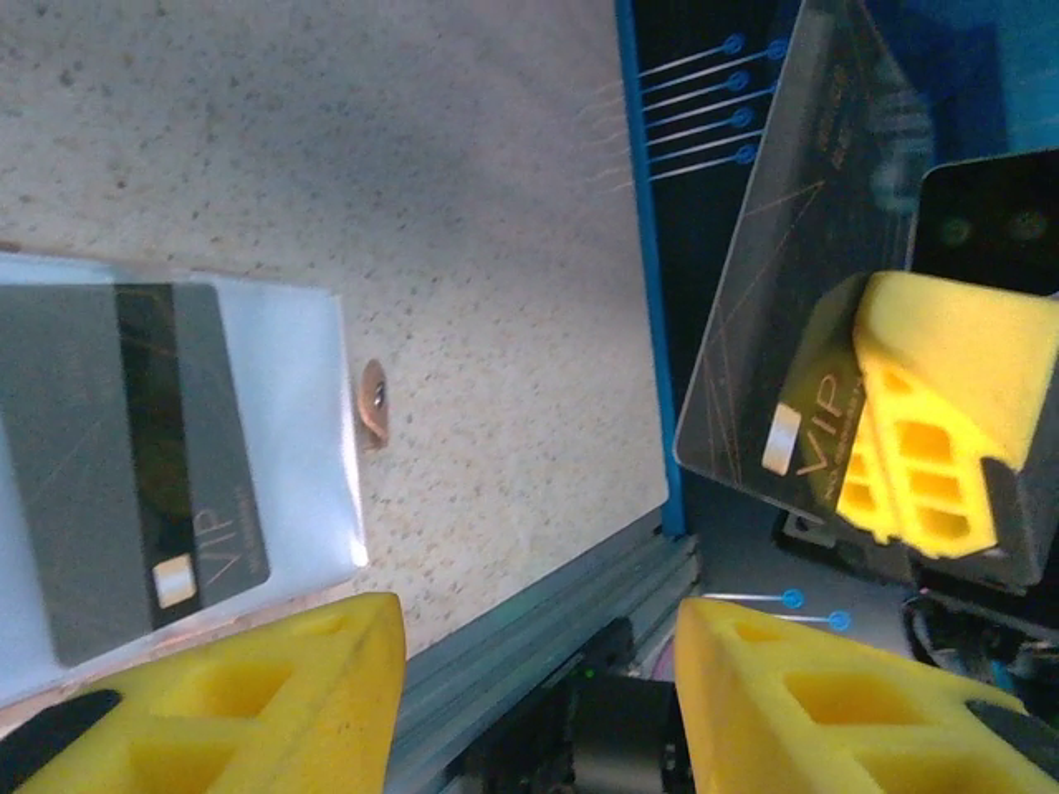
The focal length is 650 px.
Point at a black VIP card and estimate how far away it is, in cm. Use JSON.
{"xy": [119, 409], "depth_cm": 15.5}
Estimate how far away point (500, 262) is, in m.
0.357
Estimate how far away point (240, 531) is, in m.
0.178
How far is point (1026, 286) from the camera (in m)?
0.178
